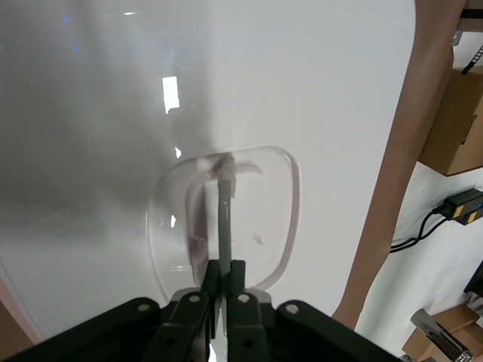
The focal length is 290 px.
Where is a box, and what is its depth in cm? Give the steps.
Location: (451, 151)
Endpoints: (450, 75), (450, 174)
Span in the image = 174 - 75 = 99 px
Real span ≈ 16.4 cm
Distance from the camera = focal length × real span / span in the image = 290 × 16.4 / 99 = 48.0 cm
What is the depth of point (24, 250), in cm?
17.4
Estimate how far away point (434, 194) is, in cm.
63.0
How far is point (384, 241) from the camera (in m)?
0.612
